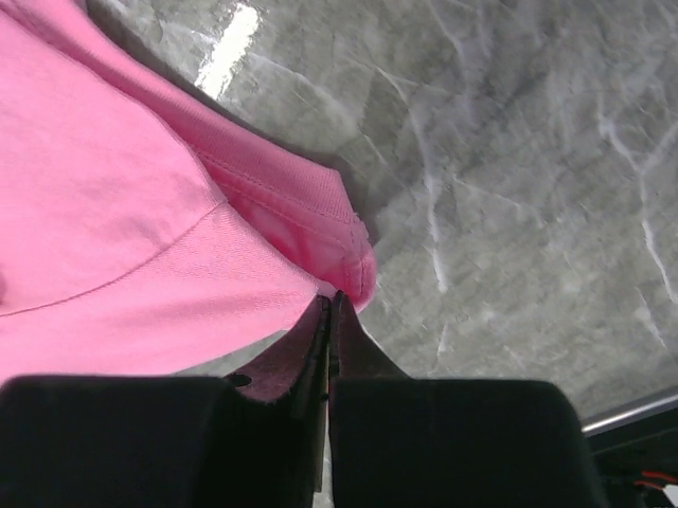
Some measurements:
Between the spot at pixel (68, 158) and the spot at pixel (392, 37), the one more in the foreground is the spot at pixel (392, 37).
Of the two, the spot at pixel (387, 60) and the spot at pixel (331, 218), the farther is the spot at pixel (331, 218).
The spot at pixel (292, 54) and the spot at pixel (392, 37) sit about twenty-nine millimetres from each other.
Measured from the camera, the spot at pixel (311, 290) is one hundred sixty-eight millimetres away.
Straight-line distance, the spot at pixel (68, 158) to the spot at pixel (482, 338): one hundred ninety millimetres.
